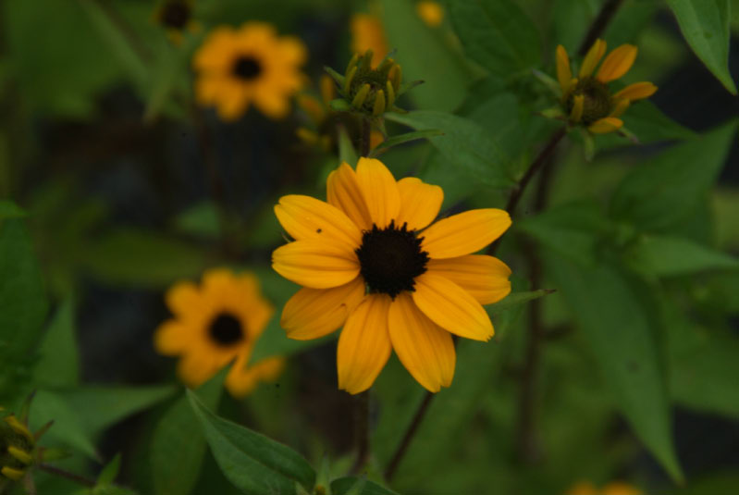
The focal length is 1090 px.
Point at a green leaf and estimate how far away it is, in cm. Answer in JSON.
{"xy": [621, 349], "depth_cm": 28.1}
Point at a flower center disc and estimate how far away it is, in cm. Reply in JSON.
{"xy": [391, 259], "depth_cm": 19.9}
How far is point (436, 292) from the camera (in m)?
0.201
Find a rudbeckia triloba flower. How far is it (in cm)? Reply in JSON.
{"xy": [388, 273], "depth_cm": 20.0}
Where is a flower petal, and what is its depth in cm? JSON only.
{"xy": [363, 344], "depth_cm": 19.5}
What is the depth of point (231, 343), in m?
0.368
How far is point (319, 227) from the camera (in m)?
0.199
